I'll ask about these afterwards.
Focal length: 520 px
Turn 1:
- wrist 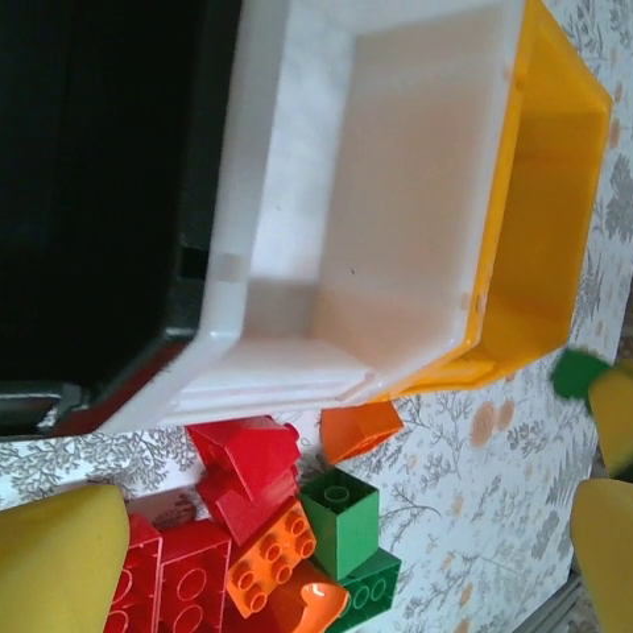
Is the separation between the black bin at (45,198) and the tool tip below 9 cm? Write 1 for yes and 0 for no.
0
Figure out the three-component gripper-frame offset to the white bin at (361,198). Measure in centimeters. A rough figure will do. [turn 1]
1 cm right, 2 cm up and 17 cm forward, gripper frame.
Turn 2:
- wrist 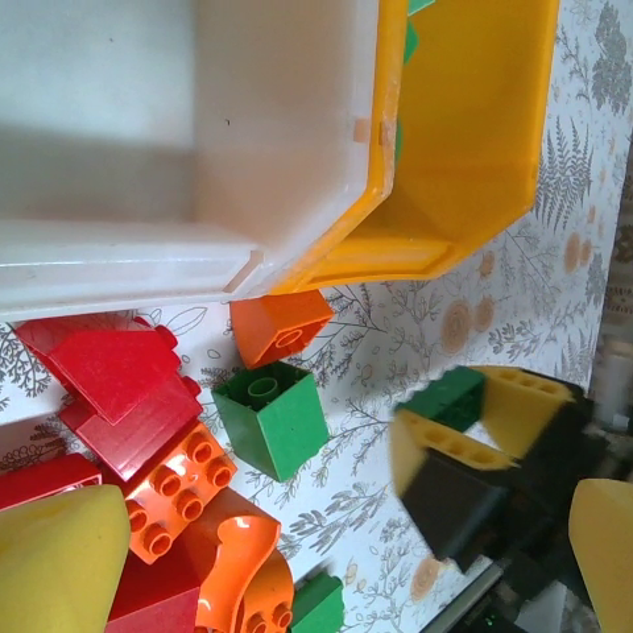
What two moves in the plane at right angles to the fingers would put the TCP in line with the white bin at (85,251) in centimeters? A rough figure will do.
Jog 7 cm left and 3 cm up.
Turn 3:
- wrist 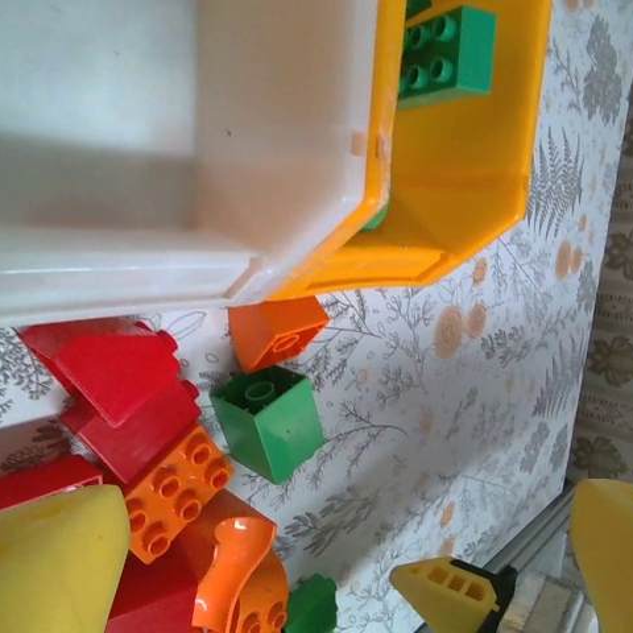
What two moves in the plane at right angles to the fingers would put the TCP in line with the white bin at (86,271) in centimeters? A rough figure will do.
The move is 7 cm left and 2 cm up.
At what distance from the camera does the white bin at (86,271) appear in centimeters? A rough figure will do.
The white bin at (86,271) sits about 14 cm away.
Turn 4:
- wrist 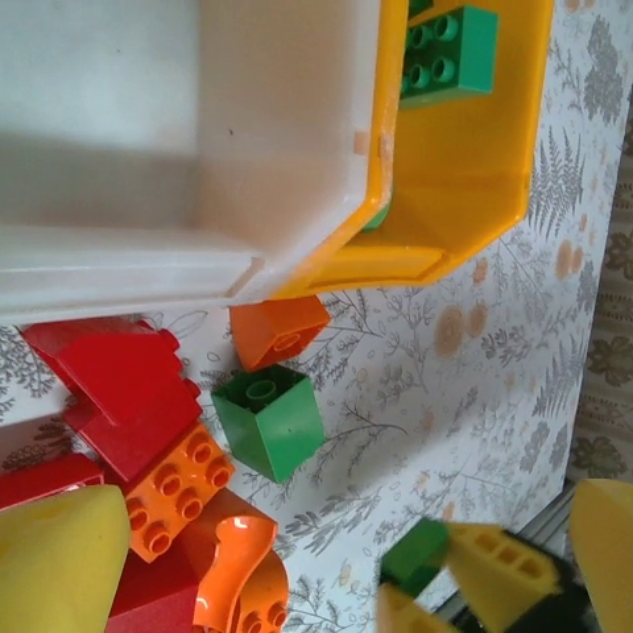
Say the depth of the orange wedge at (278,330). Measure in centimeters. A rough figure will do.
It's about 21 cm away.
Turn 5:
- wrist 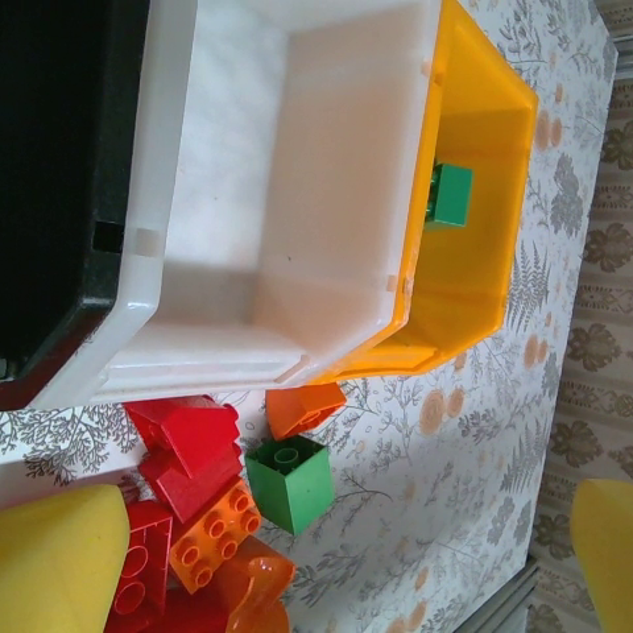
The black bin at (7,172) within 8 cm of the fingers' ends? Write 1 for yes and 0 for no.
0
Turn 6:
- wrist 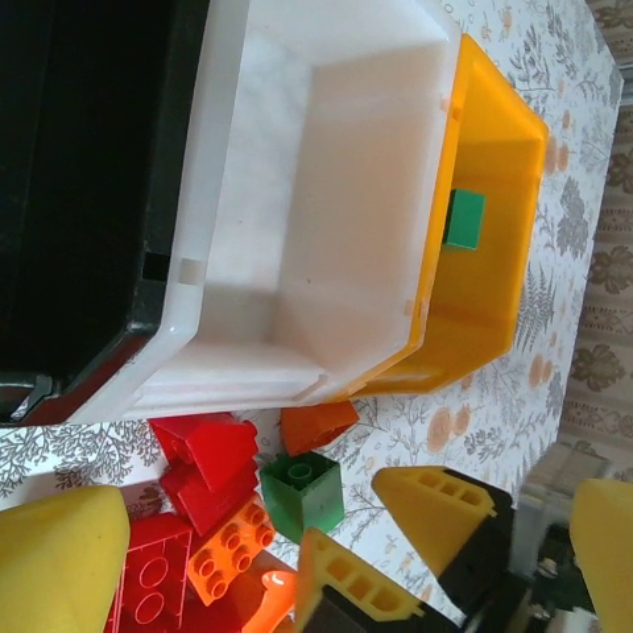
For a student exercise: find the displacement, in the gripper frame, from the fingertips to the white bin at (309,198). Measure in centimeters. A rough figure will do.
Travel 2 cm left, 1 cm up and 19 cm forward.
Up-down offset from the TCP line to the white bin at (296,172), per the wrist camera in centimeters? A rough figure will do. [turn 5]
3 cm up in the tool frame.
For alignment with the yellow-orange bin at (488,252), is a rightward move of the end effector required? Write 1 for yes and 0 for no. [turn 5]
1
